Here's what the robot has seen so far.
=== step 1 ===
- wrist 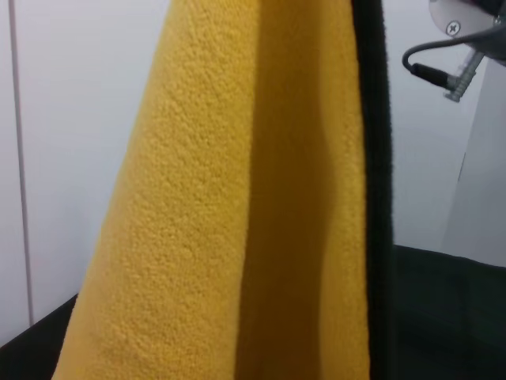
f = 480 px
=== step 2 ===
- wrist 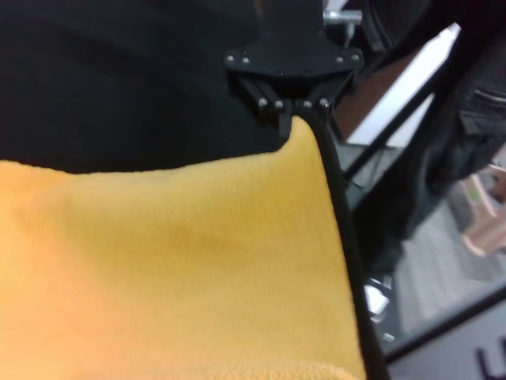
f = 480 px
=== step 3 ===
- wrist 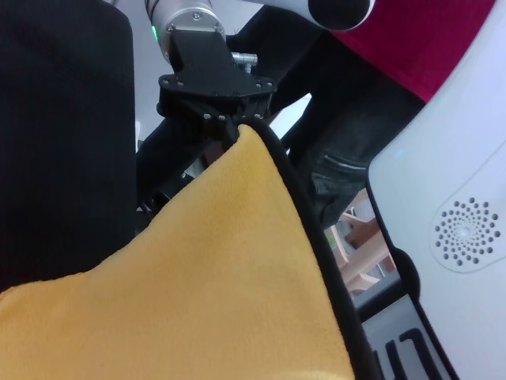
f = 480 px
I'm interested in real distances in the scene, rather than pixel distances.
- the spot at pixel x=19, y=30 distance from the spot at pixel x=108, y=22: 17 cm.
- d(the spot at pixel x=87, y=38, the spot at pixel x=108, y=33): 5 cm.
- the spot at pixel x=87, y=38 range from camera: 70 cm.
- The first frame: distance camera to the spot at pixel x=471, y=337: 55 cm.
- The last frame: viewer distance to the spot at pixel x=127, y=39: 76 cm.
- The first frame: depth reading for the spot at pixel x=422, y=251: 75 cm.
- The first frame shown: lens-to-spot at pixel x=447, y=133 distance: 69 cm.
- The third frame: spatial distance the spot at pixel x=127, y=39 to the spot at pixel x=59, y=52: 15 cm.
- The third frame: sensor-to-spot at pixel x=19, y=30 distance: 62 cm.
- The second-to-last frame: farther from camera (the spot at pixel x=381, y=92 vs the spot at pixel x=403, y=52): The spot at pixel x=381, y=92.
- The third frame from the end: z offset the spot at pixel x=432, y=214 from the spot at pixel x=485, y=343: 19 cm.
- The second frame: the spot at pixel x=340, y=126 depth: 190 cm.
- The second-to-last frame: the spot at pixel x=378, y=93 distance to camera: 171 cm.
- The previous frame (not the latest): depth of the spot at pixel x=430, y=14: 91 cm.
